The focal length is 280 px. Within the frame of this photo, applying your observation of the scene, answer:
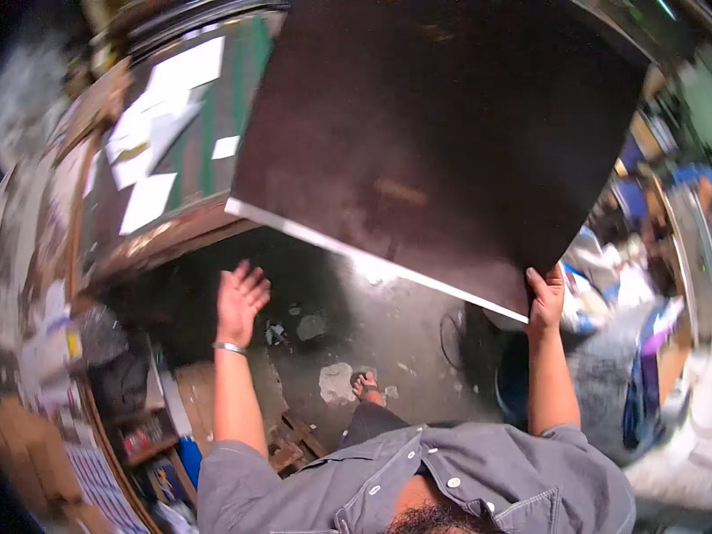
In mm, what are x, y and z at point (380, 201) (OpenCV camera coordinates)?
(36, -96, 397)

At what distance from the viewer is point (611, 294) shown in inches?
25.46

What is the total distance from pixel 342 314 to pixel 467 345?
2.073 ft

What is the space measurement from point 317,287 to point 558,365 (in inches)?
43.25

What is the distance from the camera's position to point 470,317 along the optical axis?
1.250 meters

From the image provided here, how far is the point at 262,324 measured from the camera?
1248mm

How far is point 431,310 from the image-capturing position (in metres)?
1.312

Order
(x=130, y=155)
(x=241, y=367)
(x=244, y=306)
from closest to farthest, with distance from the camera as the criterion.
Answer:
(x=241, y=367) → (x=244, y=306) → (x=130, y=155)

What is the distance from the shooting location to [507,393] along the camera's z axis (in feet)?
3.645

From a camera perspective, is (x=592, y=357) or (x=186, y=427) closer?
(x=592, y=357)

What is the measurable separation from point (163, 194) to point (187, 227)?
0.481ft

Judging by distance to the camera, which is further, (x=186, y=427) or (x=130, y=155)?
(x=186, y=427)

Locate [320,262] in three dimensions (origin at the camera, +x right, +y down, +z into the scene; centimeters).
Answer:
(-16.9, -2.0, 131.5)

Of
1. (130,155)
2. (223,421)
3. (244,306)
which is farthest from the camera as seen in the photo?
(130,155)

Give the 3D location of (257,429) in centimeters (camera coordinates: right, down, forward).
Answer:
(-17.2, 27.5, 38.8)

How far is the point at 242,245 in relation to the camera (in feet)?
4.358

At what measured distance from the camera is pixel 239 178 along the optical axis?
0.432m

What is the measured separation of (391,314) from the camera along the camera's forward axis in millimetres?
1316

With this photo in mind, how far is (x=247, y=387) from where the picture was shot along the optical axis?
422 mm

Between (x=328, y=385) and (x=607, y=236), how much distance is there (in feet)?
6.270

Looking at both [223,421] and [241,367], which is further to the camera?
[241,367]

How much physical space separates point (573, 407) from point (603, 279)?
66.8 cm

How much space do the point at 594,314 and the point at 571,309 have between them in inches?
4.74
